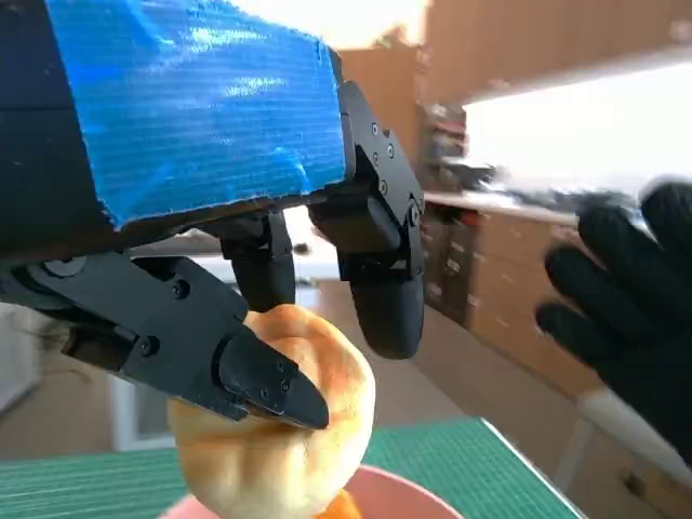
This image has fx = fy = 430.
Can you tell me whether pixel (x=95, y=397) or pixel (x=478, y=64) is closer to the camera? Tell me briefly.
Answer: Comparing pixel (x=95, y=397) and pixel (x=478, y=64), the smaller distance from the camera belongs to pixel (x=95, y=397).
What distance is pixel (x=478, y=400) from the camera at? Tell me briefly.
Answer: The camera is separated from pixel (x=478, y=400) by 194 cm.
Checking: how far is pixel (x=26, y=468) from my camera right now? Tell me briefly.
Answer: The depth of pixel (x=26, y=468) is 40 cm.
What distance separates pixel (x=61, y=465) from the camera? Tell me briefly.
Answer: Pixel (x=61, y=465) lies at roughly 40 cm from the camera.
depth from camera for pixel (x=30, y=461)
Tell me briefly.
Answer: In this image, the depth of pixel (x=30, y=461) is roughly 41 cm.
